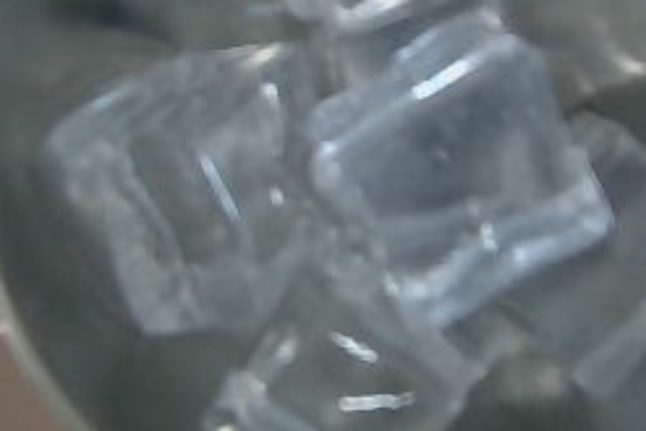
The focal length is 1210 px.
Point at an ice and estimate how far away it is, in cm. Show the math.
Position in the image: (445, 168)
Opposite edges: (392, 61), (517, 281)
Size in pixels = sqrt((517 - 392)**2 + (281 - 61)**2) = 253 px
Physical size ~ 2.6 cm
Depth = focal length * physical size / size in pixels = 1210 * 2.6 / 253 = 12.4 cm
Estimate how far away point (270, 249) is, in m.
0.123
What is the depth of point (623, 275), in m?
0.125
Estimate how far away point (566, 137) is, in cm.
12.6
